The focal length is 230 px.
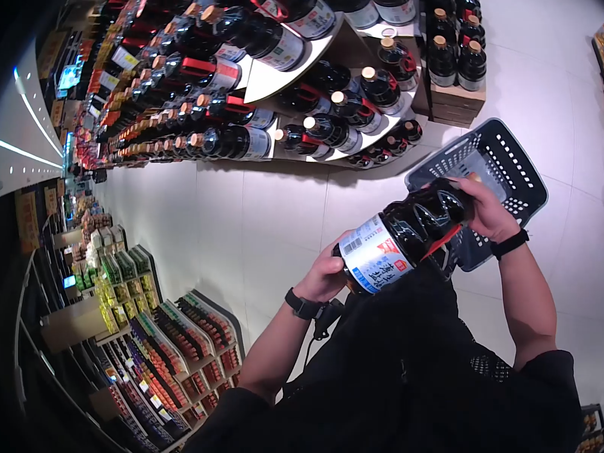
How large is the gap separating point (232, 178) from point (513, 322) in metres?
2.189

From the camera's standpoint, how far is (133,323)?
2059 millimetres

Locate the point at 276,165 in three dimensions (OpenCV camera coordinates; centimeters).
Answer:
(-20.4, -46.6, 174.8)

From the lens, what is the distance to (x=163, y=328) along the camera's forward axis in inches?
82.53

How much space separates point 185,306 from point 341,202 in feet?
7.636

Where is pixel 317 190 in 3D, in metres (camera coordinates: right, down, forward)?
(0.106, -0.245, 1.592)

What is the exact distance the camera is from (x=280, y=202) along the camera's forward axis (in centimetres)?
179.0

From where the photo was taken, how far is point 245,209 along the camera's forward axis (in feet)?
6.571

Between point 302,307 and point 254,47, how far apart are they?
20.47 inches

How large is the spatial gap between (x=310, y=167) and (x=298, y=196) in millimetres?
231

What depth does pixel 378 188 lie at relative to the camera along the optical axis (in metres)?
1.349

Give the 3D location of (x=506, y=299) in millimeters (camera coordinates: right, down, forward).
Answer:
(347, 126, 272)

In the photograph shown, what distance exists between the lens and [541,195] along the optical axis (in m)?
0.502

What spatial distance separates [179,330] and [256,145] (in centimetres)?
228.0

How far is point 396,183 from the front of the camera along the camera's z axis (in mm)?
1274

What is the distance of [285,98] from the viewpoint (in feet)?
1.981

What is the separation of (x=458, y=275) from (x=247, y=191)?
69.56 inches

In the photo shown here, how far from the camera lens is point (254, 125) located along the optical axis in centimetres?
66.6
